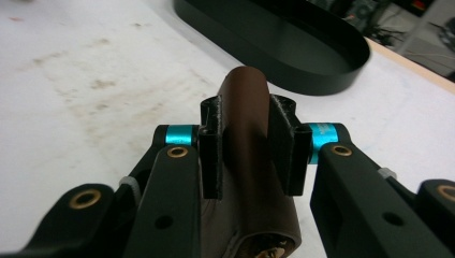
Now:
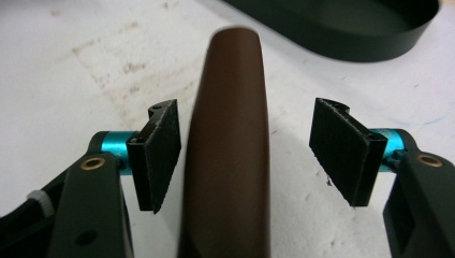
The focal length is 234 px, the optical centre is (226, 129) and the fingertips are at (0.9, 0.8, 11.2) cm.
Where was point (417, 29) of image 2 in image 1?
[355, 71]
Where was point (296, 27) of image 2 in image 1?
[258, 60]
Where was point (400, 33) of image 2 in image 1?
[343, 74]
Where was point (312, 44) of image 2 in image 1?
[271, 76]
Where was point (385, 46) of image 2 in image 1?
[331, 84]
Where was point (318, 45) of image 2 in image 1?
[276, 77]
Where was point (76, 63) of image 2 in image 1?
[39, 75]
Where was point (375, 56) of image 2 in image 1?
[322, 91]
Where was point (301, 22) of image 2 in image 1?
[262, 56]
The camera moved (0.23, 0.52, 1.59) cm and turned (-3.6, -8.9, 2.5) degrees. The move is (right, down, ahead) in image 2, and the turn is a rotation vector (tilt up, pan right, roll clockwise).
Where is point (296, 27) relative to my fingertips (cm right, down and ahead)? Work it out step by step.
Same point in image 1: (258, 60)
Lens distortion: small
Corrected for the turn = (258, 60) rotated by (3.6, 8.9, -2.5) degrees = (294, 39)
Disparity in y = 39 − 27 = 12 px
Pixels from centre = 39 − 129 = -90 px
Depth = (focal length × move down − pixels from centre × move ahead) / disparity = (234 × 0.52 − (-90) × 1.59) / 12 = (121.68 − (-143.1)) / 12 = 264.78 / 12 = 22.1 cm
Right of the camera = (x − centre x) × depth / focal length = (296 − 226) × 22.1 / 234 = 6.6 cm
Down from the camera = (y − centre y) × depth / focal length = (27 − 129) × 22.1 / 234 = -9.6 cm
Offset = (right, down, depth) − fingertips = (6.6, -9.6, 22.1) − (0.9, 0.8, 11.2) = (5.7, -10.4, 10.9) cm
Between the fingers? no
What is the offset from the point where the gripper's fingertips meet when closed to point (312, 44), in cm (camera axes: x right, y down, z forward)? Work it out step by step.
Same point in image 1: (271, 76)
Lens distortion: small
Corrected for the turn = (271, 76) rotated by (3.6, 8.9, -2.5) degrees = (308, 55)
Disparity in y = 55 − 44 = 11 px
Pixels from centre = 55 − 129 = -74 px
Depth = (focal length × move down − pixels from centre × move ahead) / disparity = (234 × 0.52 − (-74) × 1.59) / 11 = (121.68 − (-117.66)) / 11 = 239.34 / 11 = 21.8 cm
Right of the camera = (x − centre x) × depth / focal length = (312 − 226) × 21.8 / 234 = 8.0 cm
Down from the camera = (y − centre y) × depth / focal length = (44 − 129) × 21.8 / 234 = -7.9 cm
Offset = (right, down, depth) − fingertips = (8.0, -7.9, 21.8) − (0.9, 0.8, 11.2) = (7.1, -8.7, 10.6) cm
Between the fingers? no
